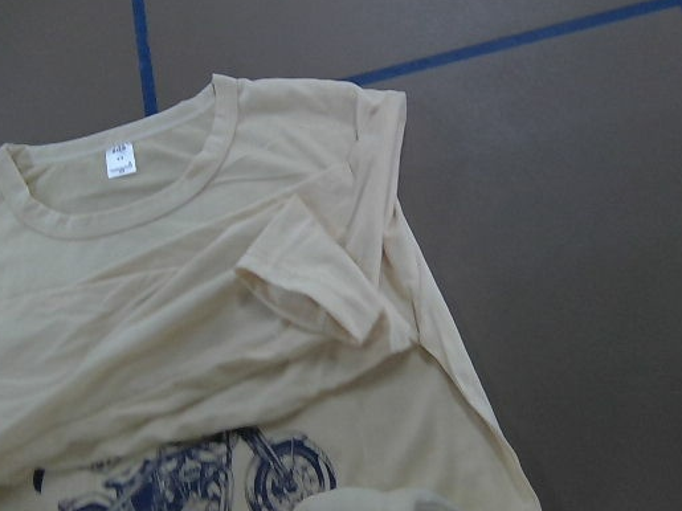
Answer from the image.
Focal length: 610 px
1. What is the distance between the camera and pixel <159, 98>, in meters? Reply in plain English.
Pixel <159, 98> appears at a camera distance of 0.458 meters.
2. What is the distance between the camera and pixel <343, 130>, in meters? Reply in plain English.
Pixel <343, 130> appears at a camera distance of 0.426 meters.
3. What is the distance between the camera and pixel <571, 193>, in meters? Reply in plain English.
Pixel <571, 193> appears at a camera distance of 0.391 meters.
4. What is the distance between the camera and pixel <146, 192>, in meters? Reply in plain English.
Pixel <146, 192> appears at a camera distance of 0.425 meters.
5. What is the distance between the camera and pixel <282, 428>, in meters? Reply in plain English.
Pixel <282, 428> appears at a camera distance of 0.369 meters.
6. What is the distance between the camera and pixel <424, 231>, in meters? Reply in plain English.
Pixel <424, 231> appears at a camera distance of 0.398 meters.
